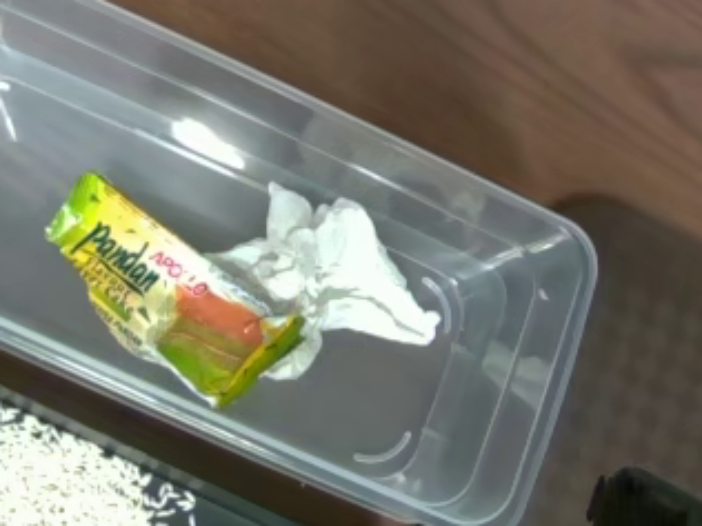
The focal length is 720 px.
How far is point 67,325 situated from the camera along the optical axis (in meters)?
0.340

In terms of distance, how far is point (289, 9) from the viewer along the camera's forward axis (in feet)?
1.369

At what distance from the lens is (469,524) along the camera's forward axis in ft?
0.878

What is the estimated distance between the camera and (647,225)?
0.438m

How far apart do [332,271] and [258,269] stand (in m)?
0.034

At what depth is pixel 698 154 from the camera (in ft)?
1.513

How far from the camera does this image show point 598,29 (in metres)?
0.466

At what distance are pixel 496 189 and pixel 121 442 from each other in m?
0.207

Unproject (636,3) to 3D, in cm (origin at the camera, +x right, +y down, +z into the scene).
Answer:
(17.9, -16.5, 47.8)

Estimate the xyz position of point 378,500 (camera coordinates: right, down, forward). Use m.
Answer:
(0.010, 0.092, 0.282)

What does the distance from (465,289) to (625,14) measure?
0.221 metres

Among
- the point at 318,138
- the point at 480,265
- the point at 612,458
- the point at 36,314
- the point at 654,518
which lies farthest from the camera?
the point at 612,458

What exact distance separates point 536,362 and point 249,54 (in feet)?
0.754

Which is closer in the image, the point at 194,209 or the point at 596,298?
the point at 194,209

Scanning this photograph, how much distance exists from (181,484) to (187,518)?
0.051 ft

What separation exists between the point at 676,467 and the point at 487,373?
138 mm

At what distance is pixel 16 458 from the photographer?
1.052ft

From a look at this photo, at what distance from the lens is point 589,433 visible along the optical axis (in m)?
0.398

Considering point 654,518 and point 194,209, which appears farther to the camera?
point 194,209

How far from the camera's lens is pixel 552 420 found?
28.4 cm

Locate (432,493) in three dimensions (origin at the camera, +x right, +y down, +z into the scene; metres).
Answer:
(0.035, 0.104, 0.332)

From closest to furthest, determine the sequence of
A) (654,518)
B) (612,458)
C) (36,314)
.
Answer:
(654,518), (36,314), (612,458)

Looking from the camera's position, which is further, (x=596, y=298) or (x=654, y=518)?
(x=596, y=298)
